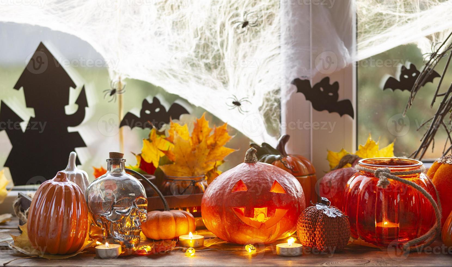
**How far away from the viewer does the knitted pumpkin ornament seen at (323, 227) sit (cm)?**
The camera is 90.3 centimetres from the knitted pumpkin ornament seen at (323, 227).

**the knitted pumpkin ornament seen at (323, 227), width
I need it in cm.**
About 8.2 centimetres across.

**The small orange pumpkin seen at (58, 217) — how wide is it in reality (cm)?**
My estimate is 8.7 centimetres.

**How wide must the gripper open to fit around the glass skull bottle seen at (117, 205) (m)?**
Around 0.091 metres across.

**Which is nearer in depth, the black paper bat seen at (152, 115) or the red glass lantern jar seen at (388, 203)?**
The red glass lantern jar is nearer.

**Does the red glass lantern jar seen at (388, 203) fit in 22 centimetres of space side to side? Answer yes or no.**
Yes

